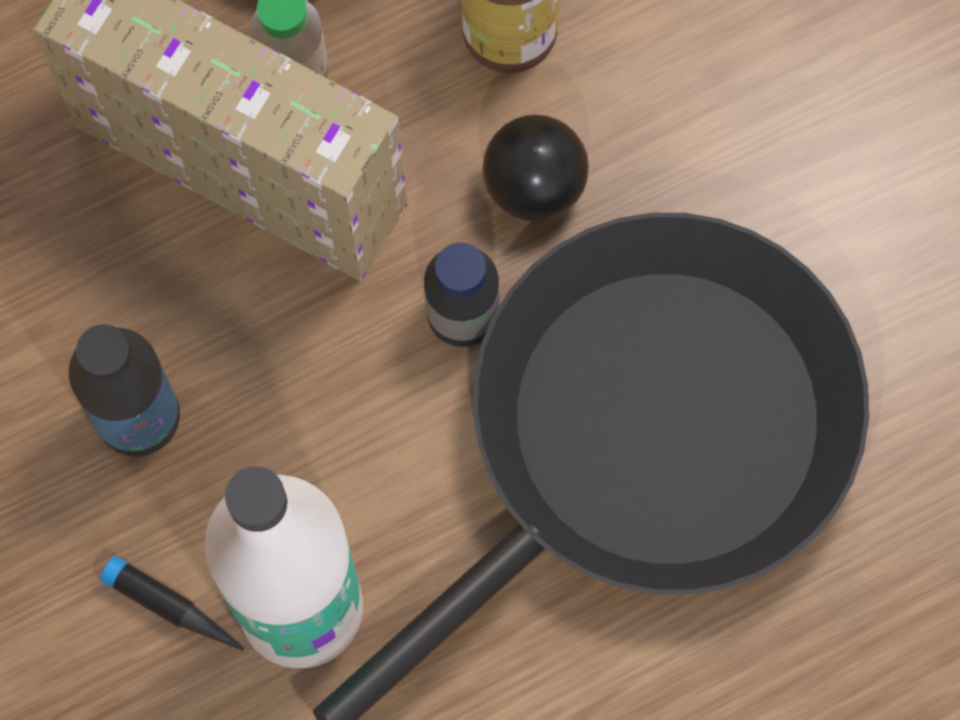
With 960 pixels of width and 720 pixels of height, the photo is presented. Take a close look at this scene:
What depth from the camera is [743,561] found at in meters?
1.551

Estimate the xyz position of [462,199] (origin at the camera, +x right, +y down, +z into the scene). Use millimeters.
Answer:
(-11, -102, 1642)

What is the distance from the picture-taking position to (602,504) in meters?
1.582

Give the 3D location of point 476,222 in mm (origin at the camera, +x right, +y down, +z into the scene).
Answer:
(-2, -87, 1637)

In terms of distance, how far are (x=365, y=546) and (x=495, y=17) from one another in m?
0.335

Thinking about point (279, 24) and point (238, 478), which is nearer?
point (238, 478)

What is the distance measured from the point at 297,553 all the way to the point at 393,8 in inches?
18.42

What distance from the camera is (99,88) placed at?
1.543 meters

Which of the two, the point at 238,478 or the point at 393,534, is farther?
the point at 393,534

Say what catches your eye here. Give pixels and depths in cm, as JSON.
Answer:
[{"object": "bottle", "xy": [284, 568], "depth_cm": 135.1}, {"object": "box", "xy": [231, 122], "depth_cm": 148.8}]

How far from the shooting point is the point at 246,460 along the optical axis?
5.235ft

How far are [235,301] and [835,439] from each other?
1.261ft

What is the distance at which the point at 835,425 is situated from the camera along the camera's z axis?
1.577m

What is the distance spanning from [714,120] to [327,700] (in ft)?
1.499

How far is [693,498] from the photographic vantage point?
1582mm

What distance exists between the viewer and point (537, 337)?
160.8 cm

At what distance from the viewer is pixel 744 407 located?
1.598 meters
